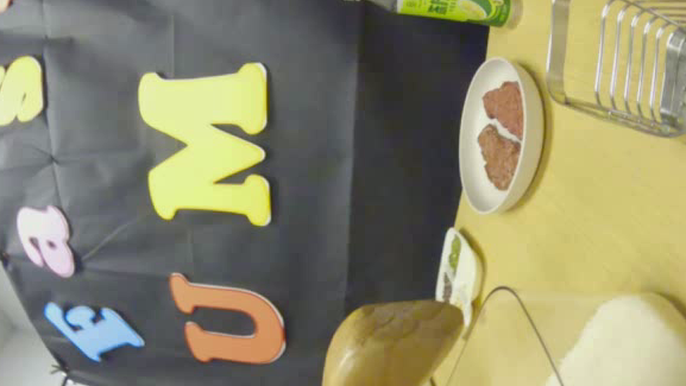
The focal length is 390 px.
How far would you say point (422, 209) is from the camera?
718mm

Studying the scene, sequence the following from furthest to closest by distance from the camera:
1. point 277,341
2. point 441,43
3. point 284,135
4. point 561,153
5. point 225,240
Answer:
point 277,341 → point 225,240 → point 284,135 → point 441,43 → point 561,153

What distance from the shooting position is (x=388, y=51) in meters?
0.617

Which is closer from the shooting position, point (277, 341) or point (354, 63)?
point (354, 63)

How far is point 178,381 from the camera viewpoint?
92.6 centimetres

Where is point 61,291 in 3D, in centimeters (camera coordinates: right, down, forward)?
(-83.1, 28.0, 86.3)

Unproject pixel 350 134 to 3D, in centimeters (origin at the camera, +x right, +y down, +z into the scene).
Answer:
(1.3, -12.0, 68.3)

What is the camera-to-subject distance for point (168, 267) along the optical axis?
2.669 feet

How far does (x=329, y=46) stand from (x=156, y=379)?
1.116 m

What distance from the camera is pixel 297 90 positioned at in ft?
2.155

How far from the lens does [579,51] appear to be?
0.315 metres

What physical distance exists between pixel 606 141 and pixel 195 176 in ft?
2.290

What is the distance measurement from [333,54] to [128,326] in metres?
0.928

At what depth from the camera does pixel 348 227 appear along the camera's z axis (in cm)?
74.4

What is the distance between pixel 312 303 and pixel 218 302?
22.8cm

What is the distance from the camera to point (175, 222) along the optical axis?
77.4 centimetres

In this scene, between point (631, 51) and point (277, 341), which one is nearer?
point (631, 51)

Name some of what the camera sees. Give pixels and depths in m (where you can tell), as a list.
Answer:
- green-labelled plastic bottle (441, 0): 0.389 m
- silver wire chopstick holder (685, 69)
